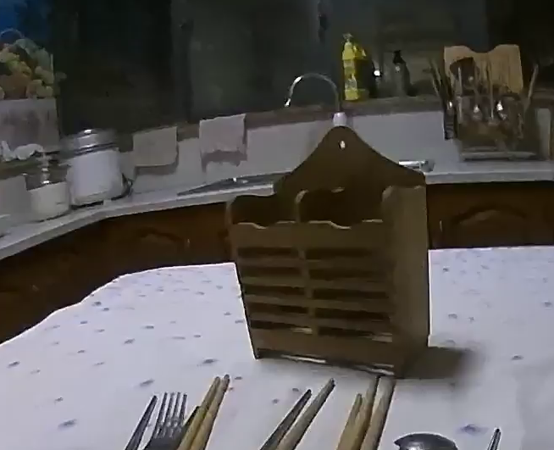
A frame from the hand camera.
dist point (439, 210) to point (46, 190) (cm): 133.4
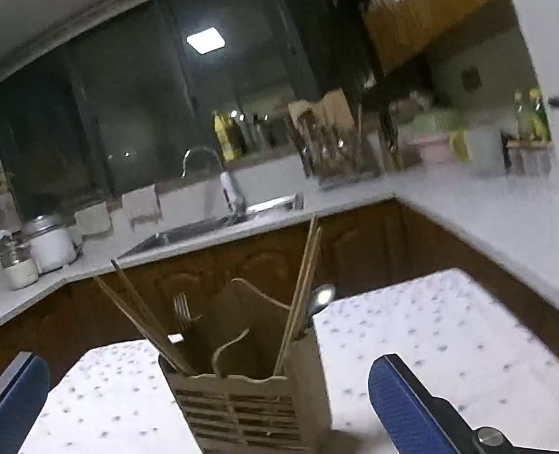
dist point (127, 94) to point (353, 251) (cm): 157.2
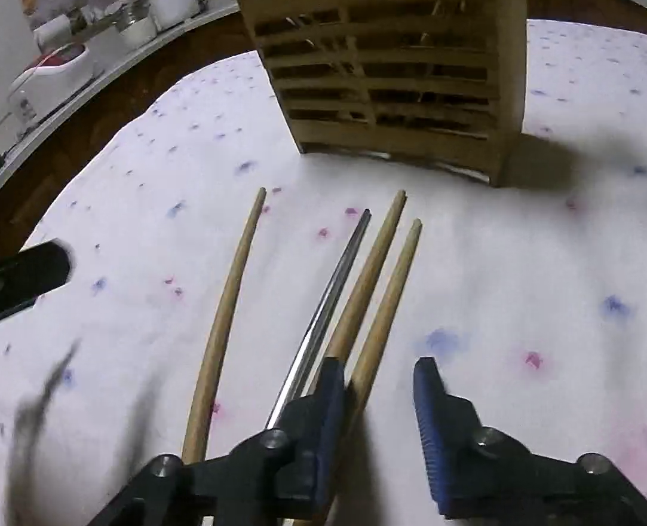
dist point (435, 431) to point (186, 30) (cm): 158.4
